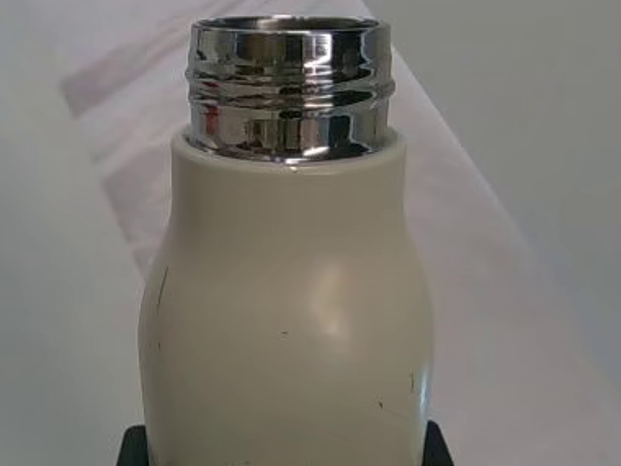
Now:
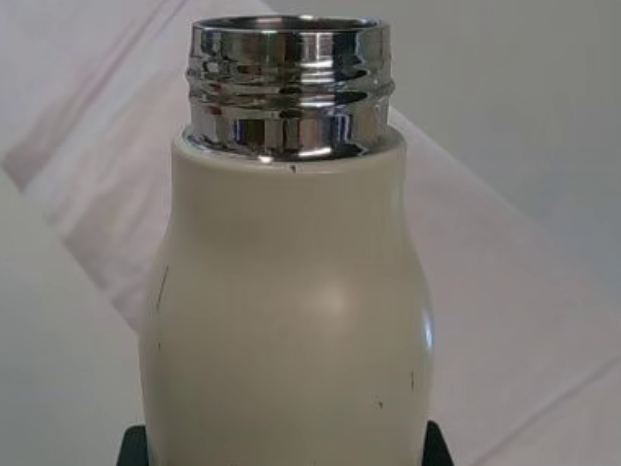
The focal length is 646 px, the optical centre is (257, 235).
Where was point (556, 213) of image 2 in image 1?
[581, 300]
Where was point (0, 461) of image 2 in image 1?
[12, 397]
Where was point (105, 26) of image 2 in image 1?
out of view
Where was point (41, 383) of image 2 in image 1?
[61, 325]
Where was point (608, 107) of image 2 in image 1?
out of view
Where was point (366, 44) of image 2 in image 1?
on the gripper
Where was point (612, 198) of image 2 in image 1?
out of view
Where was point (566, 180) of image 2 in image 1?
[600, 272]
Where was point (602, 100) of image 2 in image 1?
out of view
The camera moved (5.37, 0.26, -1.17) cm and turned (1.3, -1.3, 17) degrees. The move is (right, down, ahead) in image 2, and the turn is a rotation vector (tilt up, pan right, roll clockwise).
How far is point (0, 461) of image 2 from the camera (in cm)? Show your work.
Same point in image 1: (12, 397)
Lens distortion: small
Without the rotation = (12, 397) rotated by (-1.3, 1.3, -17) degrees = (87, 474)
Shift in x = 87 − 0 = 87 px
Pixels from centre = 87 − 257 = -170 px
Depth = (focal length × move right − pixels from centre × move ahead) / shift = (646 × 5.37 − (-170) × (-1.17)) / 87 = (3469.02 − 198.9) / 87 = 3270.12 / 87 = 37.6 cm
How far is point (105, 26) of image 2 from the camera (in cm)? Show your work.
Same point in image 1: out of view, so can't triangulate
Depth by eye ≈ 72.0 cm
